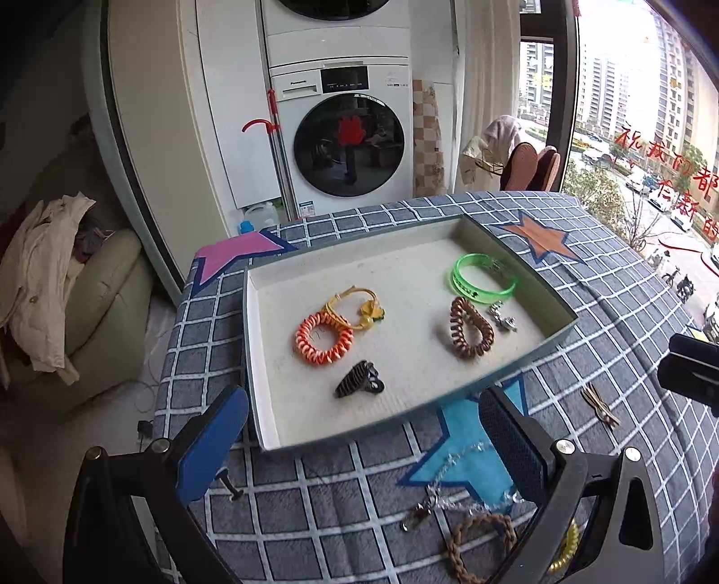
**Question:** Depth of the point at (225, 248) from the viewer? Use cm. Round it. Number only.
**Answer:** 39

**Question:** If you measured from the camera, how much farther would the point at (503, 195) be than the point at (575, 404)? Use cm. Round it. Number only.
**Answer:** 27

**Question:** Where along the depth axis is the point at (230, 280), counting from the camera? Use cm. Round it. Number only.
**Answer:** 34

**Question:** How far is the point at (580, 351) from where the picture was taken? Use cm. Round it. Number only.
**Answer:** 22

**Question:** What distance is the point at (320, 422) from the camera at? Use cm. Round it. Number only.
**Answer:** 20

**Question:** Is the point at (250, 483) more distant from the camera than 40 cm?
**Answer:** no

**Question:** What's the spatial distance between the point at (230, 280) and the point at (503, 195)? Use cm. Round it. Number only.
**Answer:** 49

